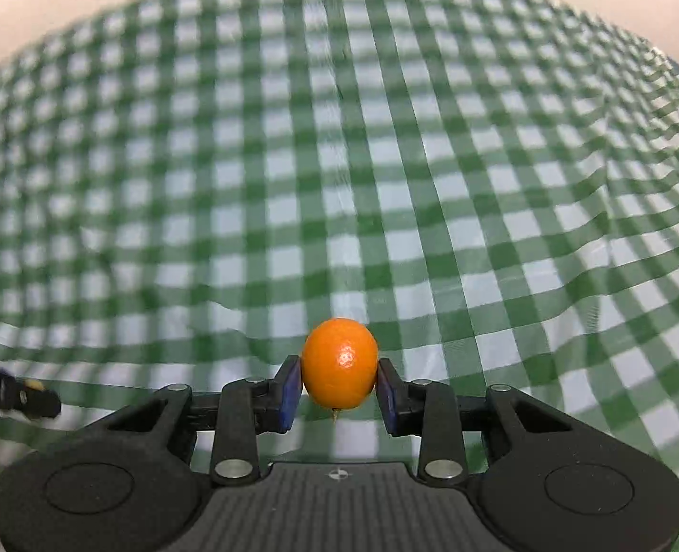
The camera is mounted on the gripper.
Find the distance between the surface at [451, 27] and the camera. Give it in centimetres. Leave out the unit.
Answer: 40.7
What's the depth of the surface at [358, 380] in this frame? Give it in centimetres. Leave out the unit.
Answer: 13.3
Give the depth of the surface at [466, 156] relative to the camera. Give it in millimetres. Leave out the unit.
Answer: 363
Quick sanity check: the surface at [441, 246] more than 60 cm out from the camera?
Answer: No
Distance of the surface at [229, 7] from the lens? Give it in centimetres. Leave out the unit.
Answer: 38.4
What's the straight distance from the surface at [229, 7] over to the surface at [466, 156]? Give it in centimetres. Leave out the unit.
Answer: 39.0
